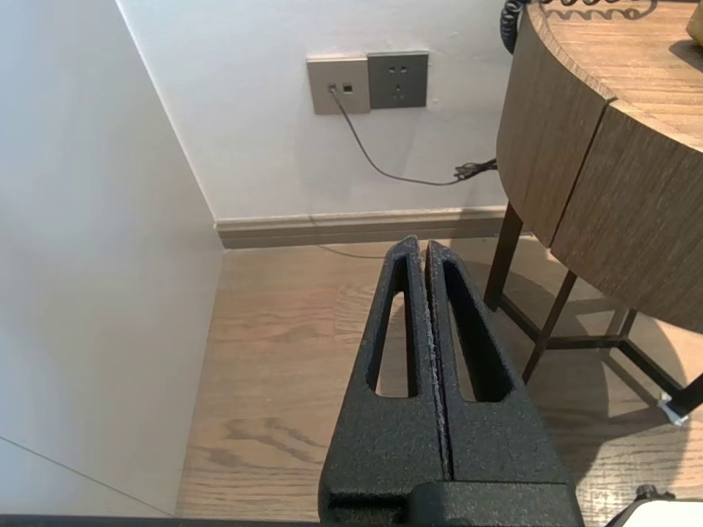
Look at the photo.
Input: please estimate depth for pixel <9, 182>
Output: About 41.5 cm.
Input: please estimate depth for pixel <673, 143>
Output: About 26.6 cm.
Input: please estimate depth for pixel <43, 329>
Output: About 44.8 cm.
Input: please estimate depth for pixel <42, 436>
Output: About 44.0 cm.
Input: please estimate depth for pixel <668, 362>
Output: About 72.0 cm.
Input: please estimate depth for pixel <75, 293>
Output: About 49.3 cm.
